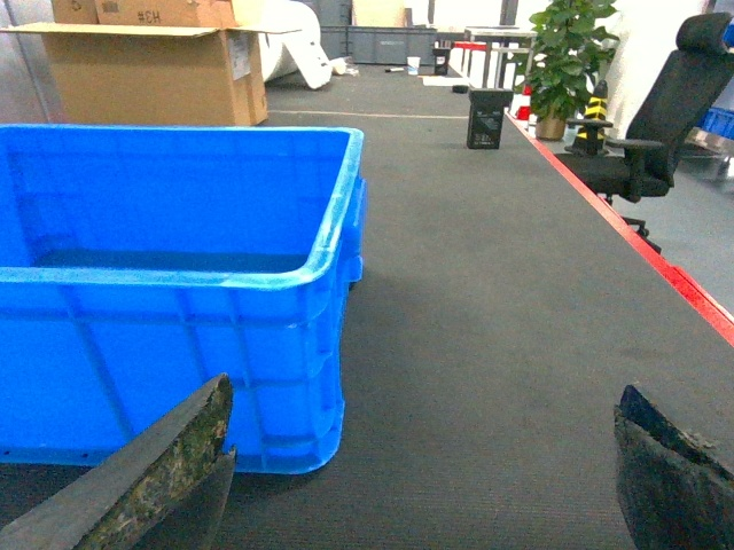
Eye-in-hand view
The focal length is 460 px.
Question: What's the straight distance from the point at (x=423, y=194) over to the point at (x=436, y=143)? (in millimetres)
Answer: A string stretched from the point at (x=423, y=194) to the point at (x=436, y=143) would measure 364mm.

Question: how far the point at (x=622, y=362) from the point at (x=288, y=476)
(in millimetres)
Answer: The distance of the point at (x=622, y=362) from the point at (x=288, y=476) is about 325mm.

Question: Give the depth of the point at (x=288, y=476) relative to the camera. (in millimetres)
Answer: As far as I can tell, the point at (x=288, y=476) is 330mm from the camera.

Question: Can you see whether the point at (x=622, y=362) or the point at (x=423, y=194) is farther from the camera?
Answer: Between the point at (x=622, y=362) and the point at (x=423, y=194), the object deeper in the scene is the point at (x=423, y=194).

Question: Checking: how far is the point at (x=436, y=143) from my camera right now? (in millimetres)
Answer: As far as I can tell, the point at (x=436, y=143) is 1154mm from the camera.

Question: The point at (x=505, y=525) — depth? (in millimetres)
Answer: Measured from the camera, the point at (x=505, y=525) is 302mm away.

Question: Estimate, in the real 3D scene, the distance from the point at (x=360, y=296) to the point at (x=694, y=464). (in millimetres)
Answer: A string stretched from the point at (x=360, y=296) to the point at (x=694, y=464) would measure 470mm.

